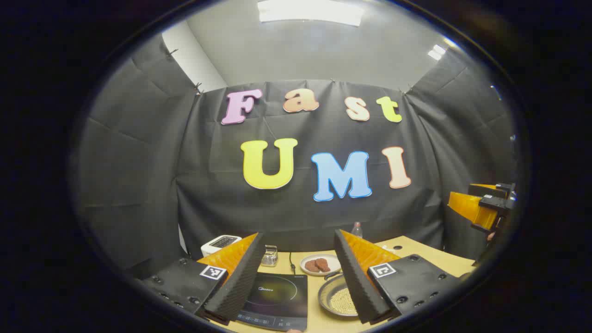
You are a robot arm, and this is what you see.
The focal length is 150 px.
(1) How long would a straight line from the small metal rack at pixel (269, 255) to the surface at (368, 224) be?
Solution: about 61.1 cm
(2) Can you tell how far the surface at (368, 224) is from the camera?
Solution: about 77.5 cm
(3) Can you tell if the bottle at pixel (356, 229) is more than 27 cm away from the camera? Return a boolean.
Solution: true
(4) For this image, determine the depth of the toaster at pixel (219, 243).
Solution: about 54.0 cm
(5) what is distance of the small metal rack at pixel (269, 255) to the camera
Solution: about 61.5 cm
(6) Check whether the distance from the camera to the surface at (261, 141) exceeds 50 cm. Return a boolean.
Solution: true
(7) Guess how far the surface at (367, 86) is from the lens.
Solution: about 104.8 cm
